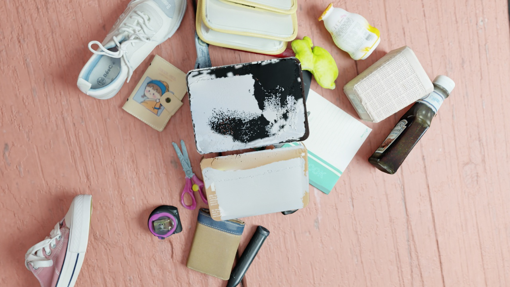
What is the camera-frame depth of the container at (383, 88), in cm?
63.7
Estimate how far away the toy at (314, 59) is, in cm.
64.0
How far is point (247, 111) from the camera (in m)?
0.54
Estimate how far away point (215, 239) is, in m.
0.66
